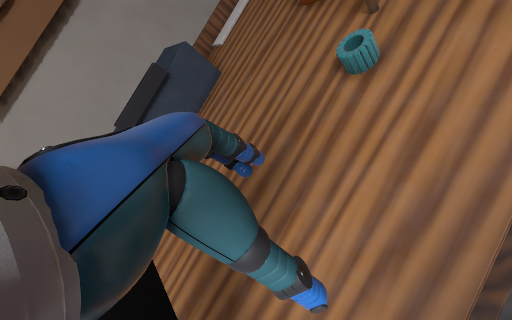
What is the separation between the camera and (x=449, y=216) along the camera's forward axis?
279 millimetres

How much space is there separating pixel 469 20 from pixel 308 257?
1.481 feet

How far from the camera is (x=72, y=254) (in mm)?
49

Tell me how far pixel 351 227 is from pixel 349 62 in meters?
0.30

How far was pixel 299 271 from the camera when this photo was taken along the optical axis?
0.12 meters

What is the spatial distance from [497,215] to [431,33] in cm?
31.3

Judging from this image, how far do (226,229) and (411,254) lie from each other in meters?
0.30

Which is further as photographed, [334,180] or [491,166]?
[334,180]

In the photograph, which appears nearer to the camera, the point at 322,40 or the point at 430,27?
the point at 430,27

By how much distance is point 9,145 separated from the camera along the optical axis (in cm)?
149.3

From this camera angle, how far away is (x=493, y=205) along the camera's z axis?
0.846 feet

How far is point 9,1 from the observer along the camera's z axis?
4.130ft

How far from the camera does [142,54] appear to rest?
70.64 inches

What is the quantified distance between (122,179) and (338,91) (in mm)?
484

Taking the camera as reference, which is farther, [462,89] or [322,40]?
[322,40]

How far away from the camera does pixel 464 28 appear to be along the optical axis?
0.36 m

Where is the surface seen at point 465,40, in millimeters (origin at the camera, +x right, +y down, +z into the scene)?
(321, -183, 352)

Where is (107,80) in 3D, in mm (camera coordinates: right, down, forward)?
(-1101, -590, 1707)

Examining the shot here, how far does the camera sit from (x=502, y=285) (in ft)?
0.86

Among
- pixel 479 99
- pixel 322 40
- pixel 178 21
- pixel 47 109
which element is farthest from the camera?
pixel 178 21

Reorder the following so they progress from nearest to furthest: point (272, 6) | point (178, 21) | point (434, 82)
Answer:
point (434, 82), point (272, 6), point (178, 21)

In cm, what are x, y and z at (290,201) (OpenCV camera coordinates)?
(6.6, 7.9, 43.9)

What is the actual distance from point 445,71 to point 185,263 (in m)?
0.64
